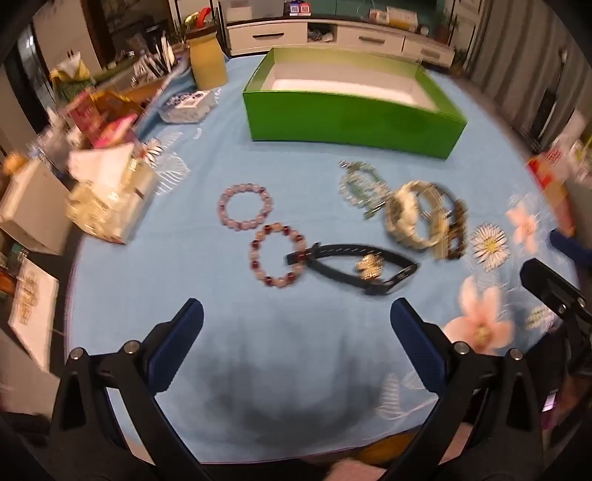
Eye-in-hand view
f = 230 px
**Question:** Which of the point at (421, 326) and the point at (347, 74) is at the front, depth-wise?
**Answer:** the point at (421, 326)

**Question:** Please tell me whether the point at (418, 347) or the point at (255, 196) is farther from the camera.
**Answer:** the point at (255, 196)

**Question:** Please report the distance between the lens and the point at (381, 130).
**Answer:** 23.9 centimetres

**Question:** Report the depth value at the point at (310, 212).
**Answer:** 21.9 centimetres

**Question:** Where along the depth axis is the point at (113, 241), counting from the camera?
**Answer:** 20.0 centimetres

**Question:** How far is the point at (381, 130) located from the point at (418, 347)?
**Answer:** 24.2 centimetres

